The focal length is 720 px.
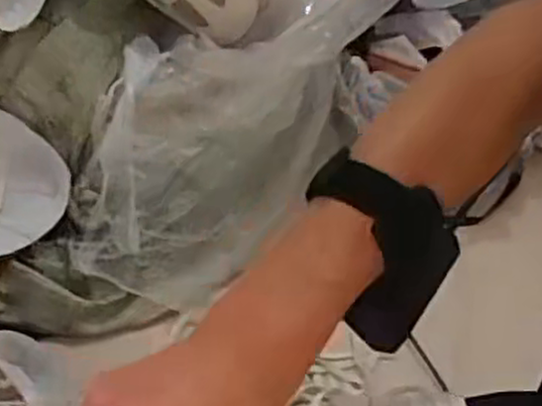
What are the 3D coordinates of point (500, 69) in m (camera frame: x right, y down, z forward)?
(0.108, -0.064, 0.356)

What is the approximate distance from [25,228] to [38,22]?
236 mm

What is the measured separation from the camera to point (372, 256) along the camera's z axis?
34.0cm

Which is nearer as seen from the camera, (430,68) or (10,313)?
(430,68)

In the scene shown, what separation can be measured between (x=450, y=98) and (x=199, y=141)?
1.522ft

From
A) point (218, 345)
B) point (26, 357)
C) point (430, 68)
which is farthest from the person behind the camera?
point (26, 357)

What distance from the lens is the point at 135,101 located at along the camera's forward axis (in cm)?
77.2

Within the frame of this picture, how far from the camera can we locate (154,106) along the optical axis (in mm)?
777

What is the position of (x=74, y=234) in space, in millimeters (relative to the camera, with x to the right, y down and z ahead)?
(-221, 36, 798)

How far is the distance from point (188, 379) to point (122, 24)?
0.62m

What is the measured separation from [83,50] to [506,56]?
1.762ft

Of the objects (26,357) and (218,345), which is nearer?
(218,345)

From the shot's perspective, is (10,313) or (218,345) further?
(10,313)

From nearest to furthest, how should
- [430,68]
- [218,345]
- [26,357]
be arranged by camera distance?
[218,345] → [430,68] → [26,357]

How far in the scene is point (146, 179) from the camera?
778mm

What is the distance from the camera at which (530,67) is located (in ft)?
1.16

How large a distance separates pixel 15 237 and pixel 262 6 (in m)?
0.39

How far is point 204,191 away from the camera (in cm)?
77.9

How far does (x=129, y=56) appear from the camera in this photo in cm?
77.0

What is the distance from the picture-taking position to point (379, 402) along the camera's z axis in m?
0.41

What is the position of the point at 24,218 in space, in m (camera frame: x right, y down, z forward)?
(-0.279, 0.018, 0.791)

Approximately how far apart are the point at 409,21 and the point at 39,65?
46.8 cm

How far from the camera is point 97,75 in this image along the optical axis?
79.6 cm
